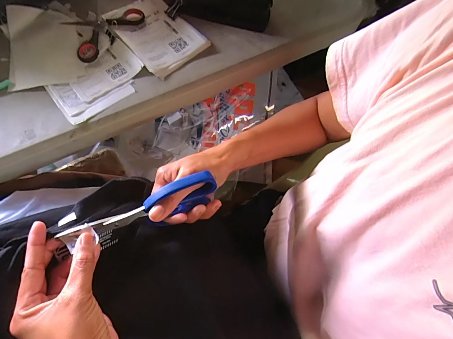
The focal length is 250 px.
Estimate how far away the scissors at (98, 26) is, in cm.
40.1
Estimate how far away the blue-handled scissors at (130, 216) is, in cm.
26.3
